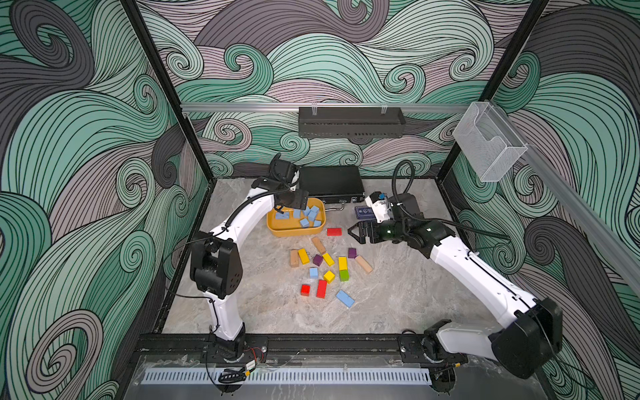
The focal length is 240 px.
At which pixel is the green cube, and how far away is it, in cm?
(344, 276), 90.8 cm
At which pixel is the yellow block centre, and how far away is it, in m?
(327, 258), 0.942 m
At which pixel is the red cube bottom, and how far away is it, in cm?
(305, 290), 86.7 cm
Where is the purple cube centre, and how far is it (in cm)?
(318, 259), 93.1 cm
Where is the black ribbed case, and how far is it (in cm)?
(316, 180), 118.1 cm
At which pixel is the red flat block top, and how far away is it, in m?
(330, 231), 1.039 m
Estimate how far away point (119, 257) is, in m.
0.707
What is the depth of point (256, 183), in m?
0.649
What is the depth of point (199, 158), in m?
1.159
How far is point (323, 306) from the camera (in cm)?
83.9
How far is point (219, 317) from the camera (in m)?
0.575
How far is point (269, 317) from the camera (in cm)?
81.3
